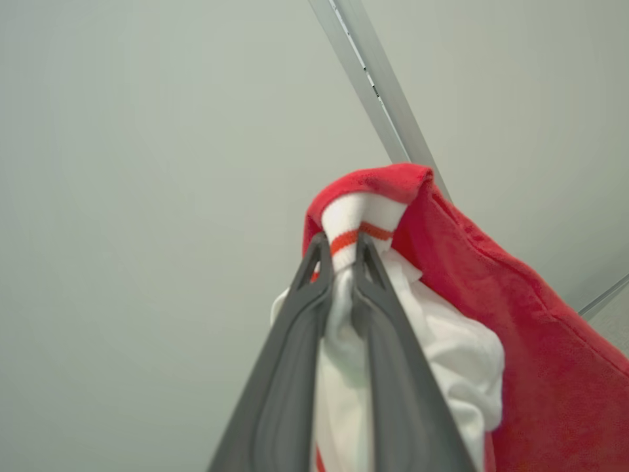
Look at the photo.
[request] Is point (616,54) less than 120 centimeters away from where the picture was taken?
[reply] yes
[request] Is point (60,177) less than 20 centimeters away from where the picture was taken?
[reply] no
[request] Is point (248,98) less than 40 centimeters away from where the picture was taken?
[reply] no
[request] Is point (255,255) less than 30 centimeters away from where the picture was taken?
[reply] no
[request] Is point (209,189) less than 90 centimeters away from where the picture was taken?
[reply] yes
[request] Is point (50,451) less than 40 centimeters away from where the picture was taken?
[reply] no
